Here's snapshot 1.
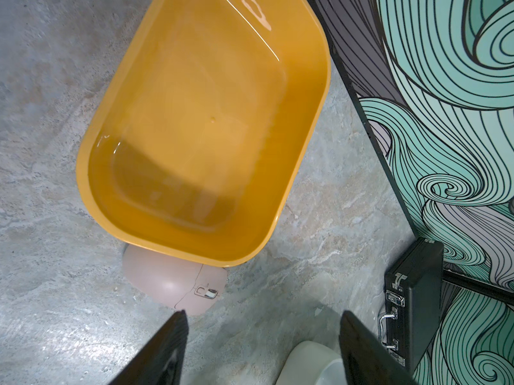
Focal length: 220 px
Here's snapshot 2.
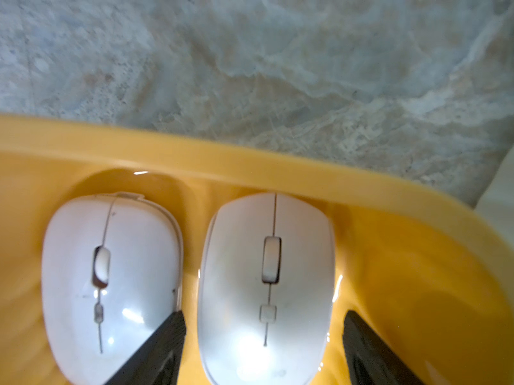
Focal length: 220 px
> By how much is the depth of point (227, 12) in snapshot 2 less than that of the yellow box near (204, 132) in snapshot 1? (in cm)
14.4 centimetres
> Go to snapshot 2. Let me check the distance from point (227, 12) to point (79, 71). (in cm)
6.8 centimetres
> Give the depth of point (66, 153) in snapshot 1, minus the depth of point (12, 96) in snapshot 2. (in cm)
7.8 centimetres
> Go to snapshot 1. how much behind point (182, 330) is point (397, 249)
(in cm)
46.0 centimetres
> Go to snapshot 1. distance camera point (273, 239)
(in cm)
30.8 centimetres
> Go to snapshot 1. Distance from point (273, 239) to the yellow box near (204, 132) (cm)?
16.5 centimetres
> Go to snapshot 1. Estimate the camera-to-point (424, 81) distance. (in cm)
32.3 centimetres
